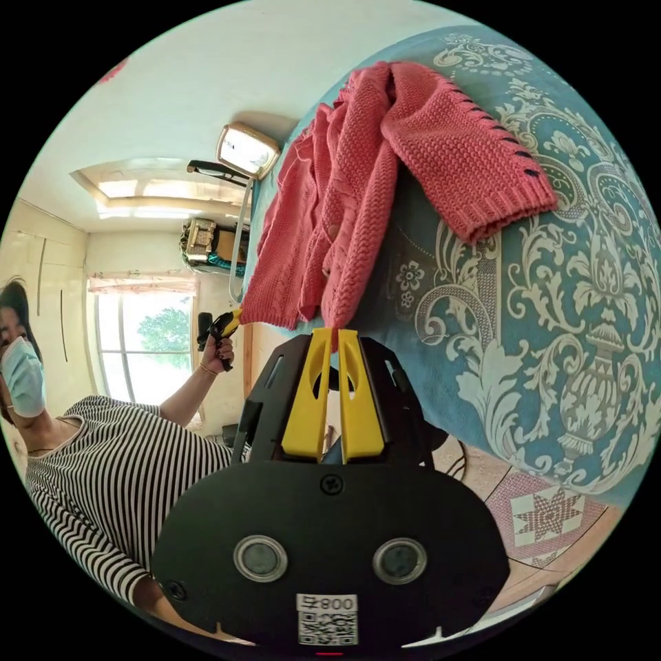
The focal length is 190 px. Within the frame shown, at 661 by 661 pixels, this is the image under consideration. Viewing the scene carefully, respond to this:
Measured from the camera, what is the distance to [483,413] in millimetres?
120

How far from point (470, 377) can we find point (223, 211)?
2282 mm

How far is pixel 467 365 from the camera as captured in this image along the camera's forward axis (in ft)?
0.451

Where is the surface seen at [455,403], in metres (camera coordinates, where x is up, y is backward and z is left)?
(-0.060, -0.143, -0.109)

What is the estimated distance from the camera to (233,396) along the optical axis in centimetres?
311.5

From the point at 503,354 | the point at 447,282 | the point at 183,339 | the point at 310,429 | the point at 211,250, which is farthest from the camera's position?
the point at 183,339

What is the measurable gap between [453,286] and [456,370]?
0.075 m

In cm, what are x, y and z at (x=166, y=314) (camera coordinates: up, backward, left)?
(32.5, -228.4, 255.1)

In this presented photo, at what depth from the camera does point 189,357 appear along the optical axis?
265.7 centimetres

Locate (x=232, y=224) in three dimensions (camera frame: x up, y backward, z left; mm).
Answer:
(1312, -1881, 1188)

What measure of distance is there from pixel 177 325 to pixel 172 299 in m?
0.410

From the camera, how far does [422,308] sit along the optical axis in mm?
177

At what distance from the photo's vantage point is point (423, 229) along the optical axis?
173mm

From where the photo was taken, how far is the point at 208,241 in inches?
68.48

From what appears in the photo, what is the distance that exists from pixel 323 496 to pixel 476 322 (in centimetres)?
16.2

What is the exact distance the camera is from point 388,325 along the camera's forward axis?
0.211 m

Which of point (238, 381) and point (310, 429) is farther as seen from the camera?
point (238, 381)

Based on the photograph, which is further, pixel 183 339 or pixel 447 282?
pixel 183 339

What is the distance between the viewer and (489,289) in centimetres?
12.2

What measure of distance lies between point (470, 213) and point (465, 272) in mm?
51

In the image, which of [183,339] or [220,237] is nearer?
[220,237]

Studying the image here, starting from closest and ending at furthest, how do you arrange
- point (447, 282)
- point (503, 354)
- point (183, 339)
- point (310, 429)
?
point (310, 429), point (503, 354), point (447, 282), point (183, 339)

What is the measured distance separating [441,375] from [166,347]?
3578mm
